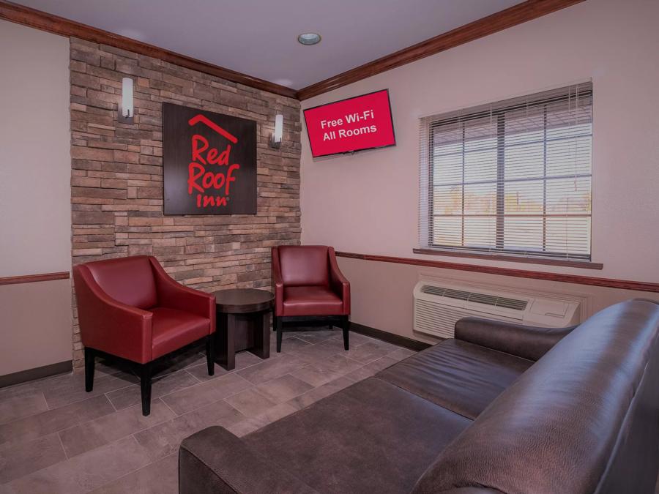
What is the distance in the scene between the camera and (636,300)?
167 centimetres

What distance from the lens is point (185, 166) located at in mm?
3713

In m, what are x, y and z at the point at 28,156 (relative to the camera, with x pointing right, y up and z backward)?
(-2.29, 0.69, -2.91)

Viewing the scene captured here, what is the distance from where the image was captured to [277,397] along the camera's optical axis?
9.02 ft

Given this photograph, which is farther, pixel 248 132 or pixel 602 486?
pixel 248 132

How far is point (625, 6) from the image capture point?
2432 millimetres

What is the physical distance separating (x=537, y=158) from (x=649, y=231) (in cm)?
88

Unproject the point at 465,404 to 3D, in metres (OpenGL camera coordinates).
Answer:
(0.58, -0.67, -1.63)

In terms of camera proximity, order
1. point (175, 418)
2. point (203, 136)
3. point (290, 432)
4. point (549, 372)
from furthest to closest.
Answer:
point (203, 136) → point (175, 418) → point (290, 432) → point (549, 372)

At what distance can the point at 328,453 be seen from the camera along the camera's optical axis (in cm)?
129

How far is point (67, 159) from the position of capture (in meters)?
3.08

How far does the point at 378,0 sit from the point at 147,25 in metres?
1.83

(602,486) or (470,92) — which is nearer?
(602,486)

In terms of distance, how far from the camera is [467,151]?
131 inches

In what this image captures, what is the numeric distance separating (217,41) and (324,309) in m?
2.59

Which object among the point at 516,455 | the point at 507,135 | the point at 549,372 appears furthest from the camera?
the point at 507,135

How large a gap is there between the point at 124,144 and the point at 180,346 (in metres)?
1.86

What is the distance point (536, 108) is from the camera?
291cm

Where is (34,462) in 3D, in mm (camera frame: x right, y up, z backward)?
(-1563, -1139, -2023)

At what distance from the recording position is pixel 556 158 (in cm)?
280

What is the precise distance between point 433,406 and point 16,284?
10.2 ft

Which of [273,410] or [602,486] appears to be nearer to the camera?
[602,486]

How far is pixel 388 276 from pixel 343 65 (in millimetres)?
2211
